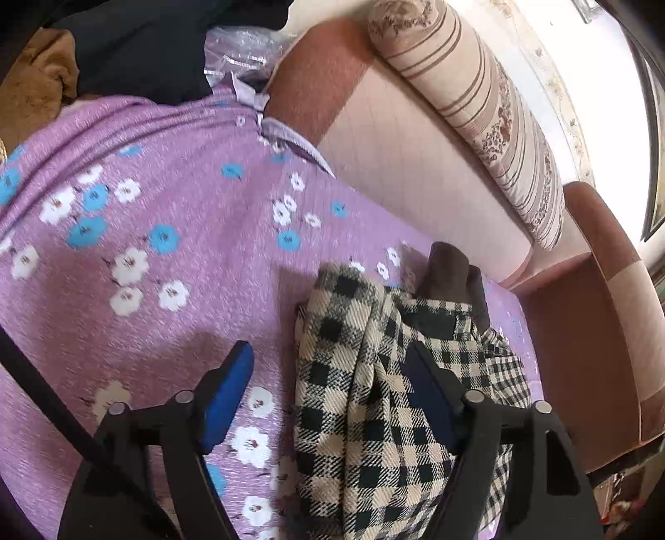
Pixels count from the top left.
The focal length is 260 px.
Prompt: Need the farther of the purple flowered bedsheet at (166,332) and the striped bolster at (490,125) from the camera.
Response: the striped bolster

Prompt: How far away does the surface at (235,147) sit from the point where this was shot (m)?
Response: 0.232 meters

Prompt: the camera and the dark brown collar at (448,273) more than 0.1 meters apart? Answer yes or no.
Response: yes

Prompt: What distance separates the surface at (397,438) from the camera (m)?
Response: 0.136 meters

Prompt: What is the depth value of the black-and-cream checked garment at (357,398) (m)?
Response: 0.134 meters

